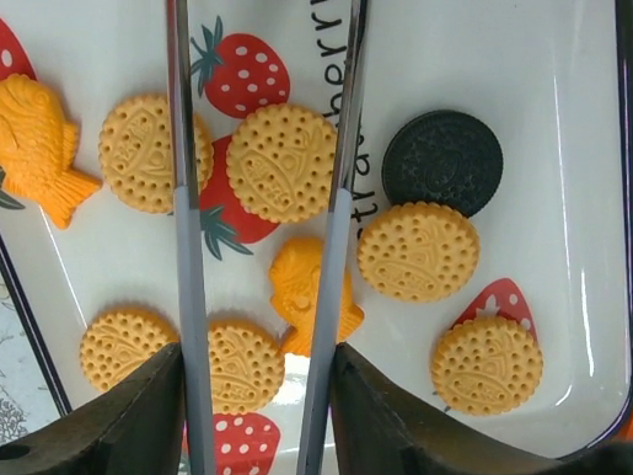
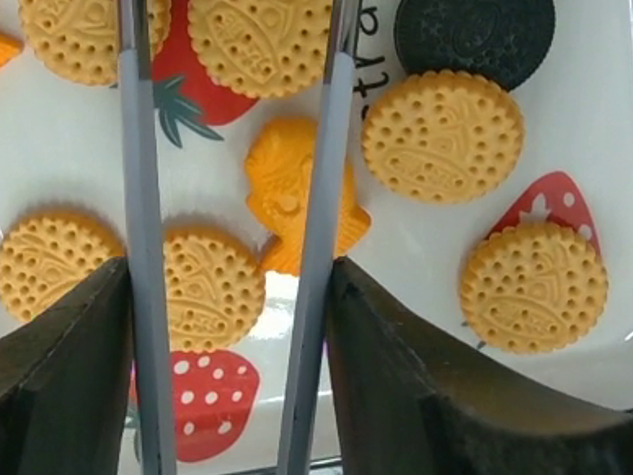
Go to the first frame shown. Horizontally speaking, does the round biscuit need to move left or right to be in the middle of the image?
Right.

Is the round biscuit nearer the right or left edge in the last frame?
Left.

